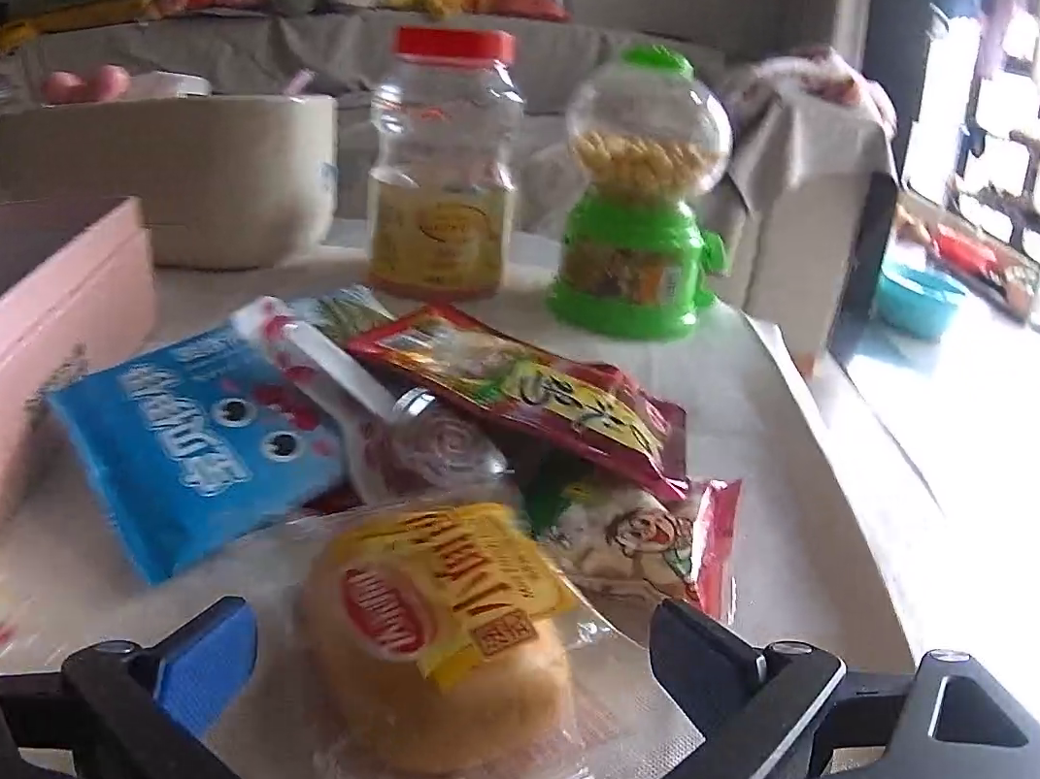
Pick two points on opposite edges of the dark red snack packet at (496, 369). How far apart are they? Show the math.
Actual size ≈ 12.2 cm
Edges: (392, 323), (685, 453)
Size in pixels = √((685 − 392)² + (453 − 323)²) = 321 px
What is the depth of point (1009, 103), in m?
2.230
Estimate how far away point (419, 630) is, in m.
0.147
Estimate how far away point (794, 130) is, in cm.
124.4
